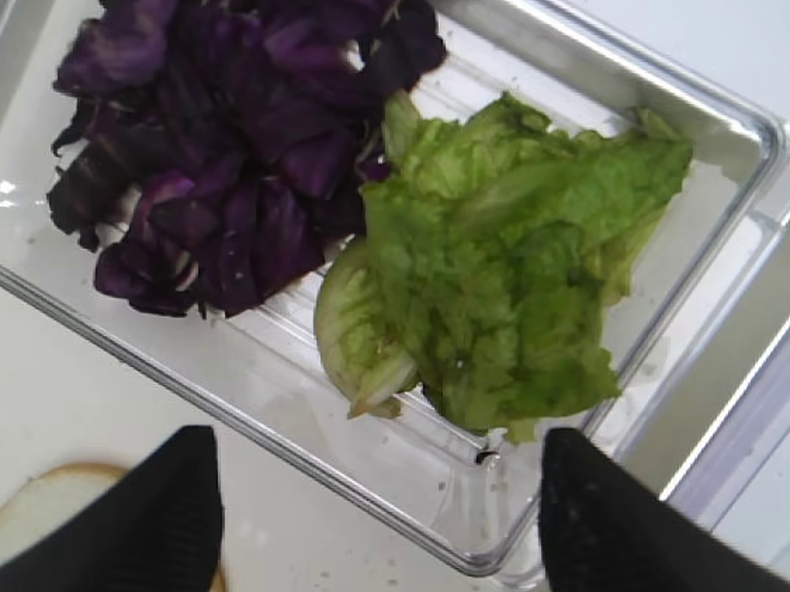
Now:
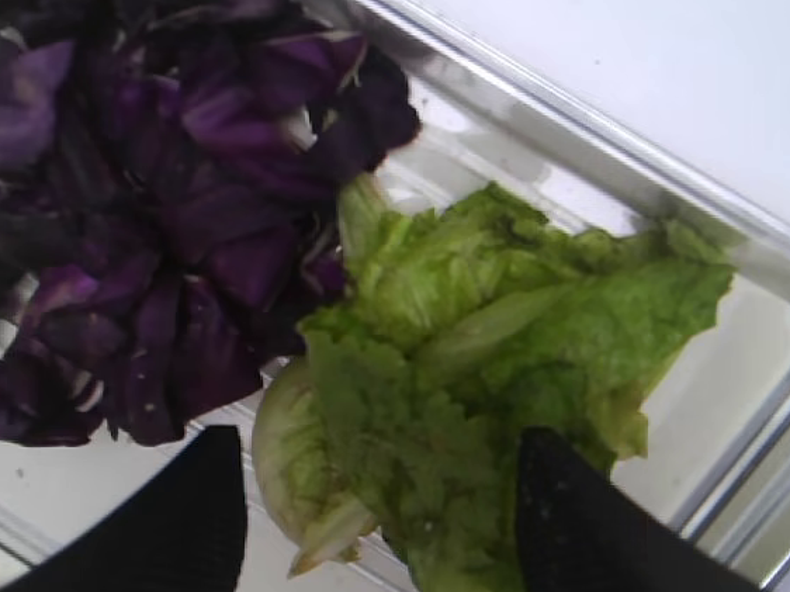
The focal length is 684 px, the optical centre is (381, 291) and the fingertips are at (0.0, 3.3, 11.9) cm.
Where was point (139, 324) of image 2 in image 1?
[228, 214]
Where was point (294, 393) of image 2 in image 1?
[349, 272]
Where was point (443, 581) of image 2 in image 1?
[472, 405]
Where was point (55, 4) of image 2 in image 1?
out of view
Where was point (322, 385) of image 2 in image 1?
[376, 240]
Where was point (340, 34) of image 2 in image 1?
out of view
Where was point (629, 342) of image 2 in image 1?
[614, 206]
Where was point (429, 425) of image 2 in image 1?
[460, 270]
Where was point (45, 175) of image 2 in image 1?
[156, 94]
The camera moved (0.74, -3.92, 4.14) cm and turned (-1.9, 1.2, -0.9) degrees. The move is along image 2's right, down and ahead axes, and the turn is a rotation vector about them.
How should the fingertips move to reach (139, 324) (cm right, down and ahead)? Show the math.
Same point in image 1: (228, 214)
Lens distortion: small
With the camera's turn undone = (228, 214) rotated by (1.9, -1.2, 0.9) degrees = (214, 188)
Disparity in y = 188 − 324 = -136 px
Pixels from centre = 188 − 291 = -103 px
Depth = (focal length × move down − pixels from centre × move ahead) ÷ disparity = (684 × (-3.92) − (-103) × 4.14) ÷ (-136) = (-2681.28 − (-426.42)) ÷ (-136) = -2254.86 ÷ (-136) = 16.6 cm
Right of the camera = (x − centre x) × depth ÷ focal length = (139 − 381) × 16.6 ÷ 684 = -5.9 cm
Down from the camera = (y − centre y) × depth ÷ focal length = (324 − 291) × 16.6 ÷ 684 = 0.8 cm
From the fingertips = (right, down, depth) − fingertips = (-5.9, 0.8, 16.6) − (0.0, 3.3, 11.9) = (-5.9, -2.5, 4.7) cm
Is that point where the fingertips would close? no
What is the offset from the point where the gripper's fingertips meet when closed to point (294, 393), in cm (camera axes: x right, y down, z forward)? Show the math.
Same point in image 1: (349, 272)
Lens distortion: small
With the camera's turn undone = (349, 272) rotated by (1.9, -1.2, 0.9) degrees = (335, 249)
Disparity in y = 249 − 393 = -144 px
Pixels from centre = 249 − 291 = -42 px
Depth = (focal length × move down − pixels from centre × move ahead) ÷ disparity = (684 × (-3.92) − (-42) × 4.14) ÷ (-144) = (-2681.28 − (-173.88)) ÷ (-144) = -2507.4 ÷ (-144) = 17.4 cm
Right of the camera = (x − centre x) × depth ÷ focal length = (294 − 381) × 17.4 ÷ 684 = -2.2 cm
Down from the camera = (y − centre y) × depth ÷ focal length = (393 − 291) × 17.4 ÷ 684 = 2.6 cm
From the fingertips = (right, down, depth) − fingertips = (-2.2, 2.6, 17.4) − (0.0, 3.3, 11.9) = (-2.2, -0.7, 5.5) cm
Is that point where the fingertips would close? no
